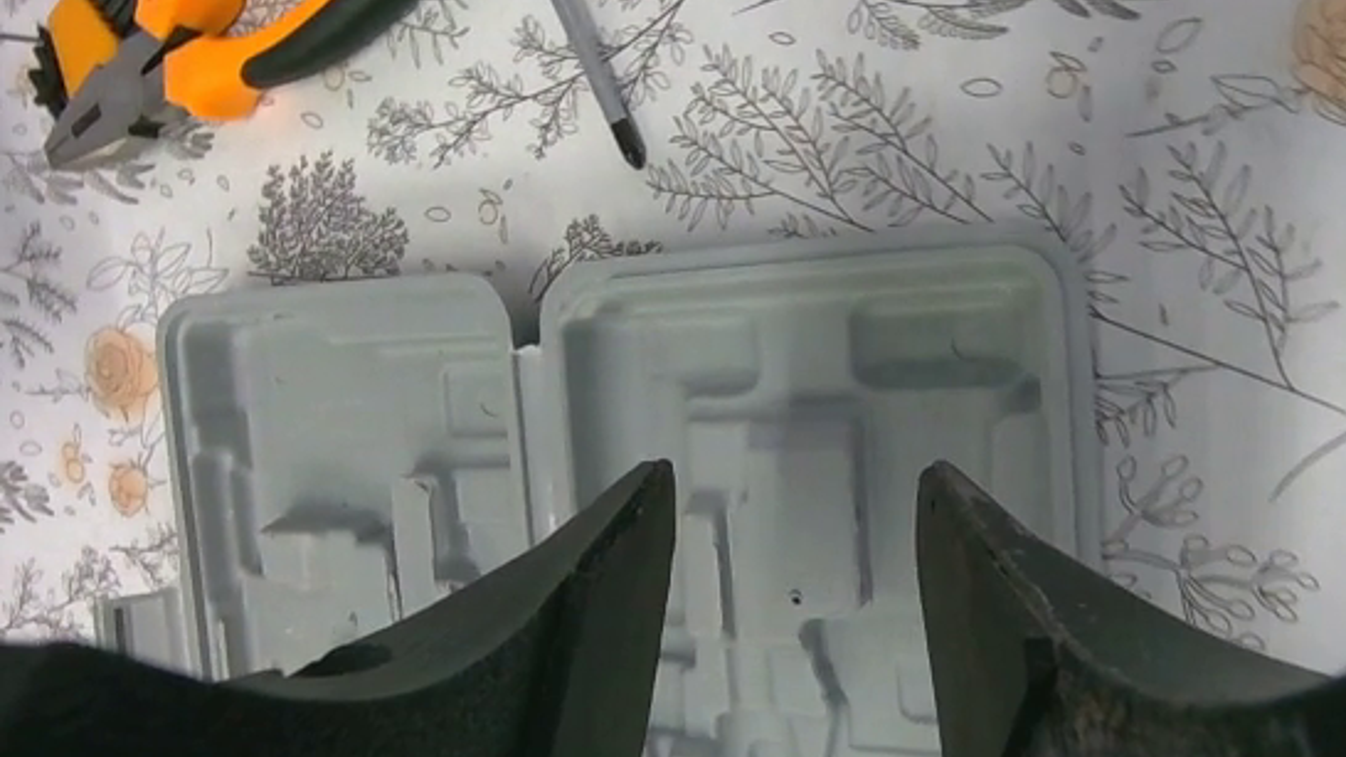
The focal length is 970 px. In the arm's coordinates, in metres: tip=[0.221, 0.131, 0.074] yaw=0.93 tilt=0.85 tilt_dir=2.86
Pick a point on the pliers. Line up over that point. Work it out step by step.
Pliers: pixel (129, 82)
Where the gripper would land: (899, 427)
Gap right in the image ≈ -0.223 m
Gap up in the image ≈ 0.087 m
Image right, in the arm's axes = (cos(yaw), sin(yaw)) = (cos(0.93), sin(0.93)) = (0.598, 0.802)
Image up, in the arm's axes = (-sin(yaw), cos(yaw)) = (-0.802, 0.598)
Move = gap right × image right + gap up × image up = -0.223 × (0.598, 0.802) + 0.087 × (-0.802, 0.598) = (-0.203, -0.127) m
Target = tip + move = (0.221, 0.131) + (-0.203, -0.127) = (0.018, 0.004) m
Distance to move = √((-0.203)² + (-0.127)²) = 0.239 m
Lined up before the move (within 0.02 m)? 0.239 ≥ 0.02, so no
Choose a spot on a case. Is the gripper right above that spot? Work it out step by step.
Case: pixel (371, 450)
Where the gripper would land: (899, 427)
Gap right in the image ≈ -0.151 m
Gap up in the image ≈ -0.017 m
Image right, in the arm's axes = (cos(yaw), sin(yaw)) = (cos(0.93), sin(0.93)) = (0.598, 0.802)
Image up, in the arm's axes = (-sin(yaw), cos(yaw)) = (-0.802, 0.598)
Move = gap right × image right + gap up × image up = -0.151 × (0.598, 0.802) + (-0.017) × (-0.802, 0.598) = (-0.077, -0.131) m
Target = tip + move = (0.221, 0.131) + (-0.077, -0.131) = (0.144, 0.000) m
Distance to move = √((-0.077)² + (-0.131)²) = 0.152 m
Lined up (within 0.02 m)? 0.152 ≥ 0.02, so no
